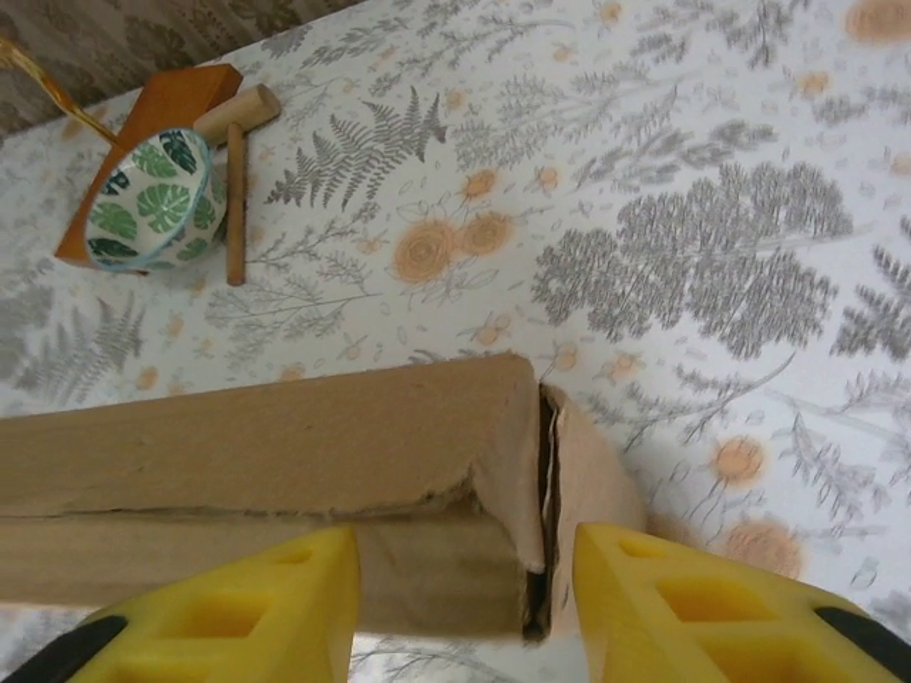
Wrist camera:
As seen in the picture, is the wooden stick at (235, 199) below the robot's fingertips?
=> No.
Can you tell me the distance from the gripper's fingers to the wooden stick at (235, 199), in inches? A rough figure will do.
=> About 16 inches.
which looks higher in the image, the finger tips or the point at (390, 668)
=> The finger tips.
